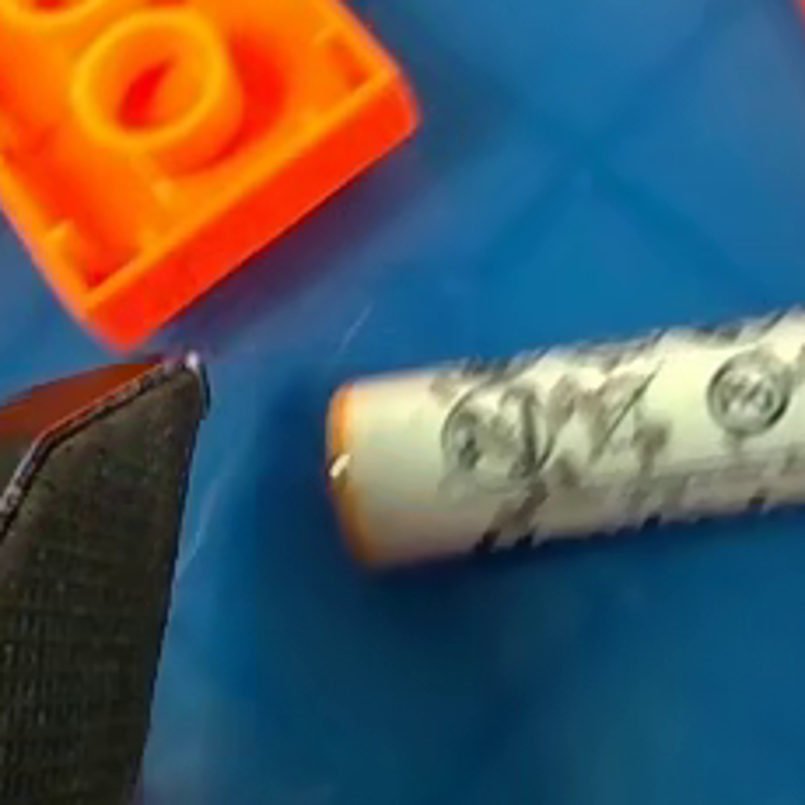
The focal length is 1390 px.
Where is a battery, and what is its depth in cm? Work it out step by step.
Position in the image: (666, 414)
Endpoints: (658, 332), (685, 519)
Apparent size = √((685 − 658)² + (519 − 332)²) = 189 px
Actual size ≈ 1.4 cm
Distance from the camera = focal length × actual size ÷ apparent size = 1390 × 1.4 ÷ 189 = 10.3 cm
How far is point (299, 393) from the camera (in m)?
0.112
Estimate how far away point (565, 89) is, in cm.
11.8
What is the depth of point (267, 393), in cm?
11.2
